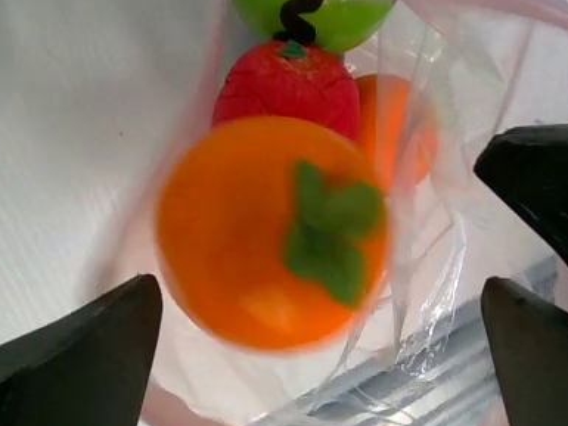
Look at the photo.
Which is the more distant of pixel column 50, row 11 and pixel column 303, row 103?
pixel column 50, row 11

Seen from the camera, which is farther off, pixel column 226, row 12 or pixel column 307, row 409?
pixel column 307, row 409

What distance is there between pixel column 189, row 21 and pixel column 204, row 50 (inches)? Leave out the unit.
0.7

